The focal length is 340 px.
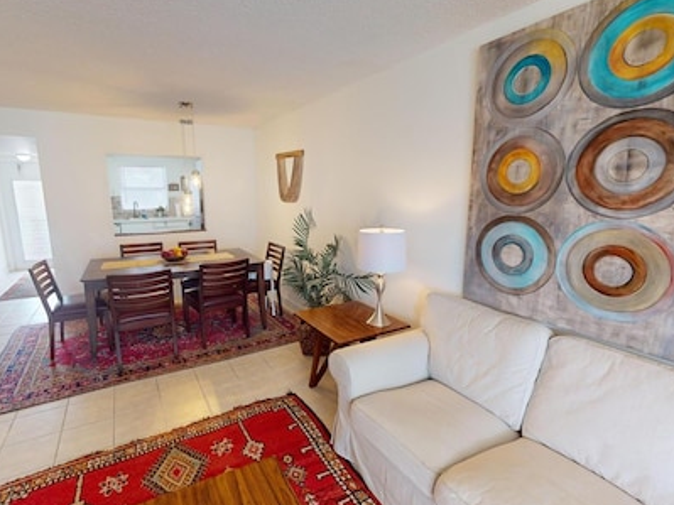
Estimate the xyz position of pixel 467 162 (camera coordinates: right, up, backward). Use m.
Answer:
(0.75, 0.53, -2.13)

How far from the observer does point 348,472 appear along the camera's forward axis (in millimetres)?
1817

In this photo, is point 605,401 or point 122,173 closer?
point 605,401

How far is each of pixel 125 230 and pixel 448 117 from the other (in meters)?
4.04

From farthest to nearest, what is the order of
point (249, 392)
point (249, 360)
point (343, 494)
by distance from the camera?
point (249, 360) > point (249, 392) > point (343, 494)

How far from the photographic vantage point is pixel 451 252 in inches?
88.9

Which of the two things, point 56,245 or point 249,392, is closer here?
point 249,392

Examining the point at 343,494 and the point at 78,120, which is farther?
the point at 78,120

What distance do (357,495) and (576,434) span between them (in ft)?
3.24

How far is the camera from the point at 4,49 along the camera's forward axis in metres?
1.94

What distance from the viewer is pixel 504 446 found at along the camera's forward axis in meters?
1.48

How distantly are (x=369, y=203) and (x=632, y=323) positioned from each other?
180 cm

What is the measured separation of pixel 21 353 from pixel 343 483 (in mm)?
3136

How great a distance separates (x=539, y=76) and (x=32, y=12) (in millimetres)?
2505

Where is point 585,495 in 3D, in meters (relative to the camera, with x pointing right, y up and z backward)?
(0.82, -0.82, -1.25)

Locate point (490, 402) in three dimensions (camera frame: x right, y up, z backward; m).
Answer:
(0.71, -0.71, -1.71)

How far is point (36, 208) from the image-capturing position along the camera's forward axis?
5.96m

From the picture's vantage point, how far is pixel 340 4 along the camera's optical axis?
5.54ft

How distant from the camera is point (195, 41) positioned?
1980mm

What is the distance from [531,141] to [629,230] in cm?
59

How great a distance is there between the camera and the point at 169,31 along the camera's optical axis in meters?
1.83

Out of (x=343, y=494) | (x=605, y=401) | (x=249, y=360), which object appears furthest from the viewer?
(x=249, y=360)

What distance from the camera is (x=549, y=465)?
4.52 feet
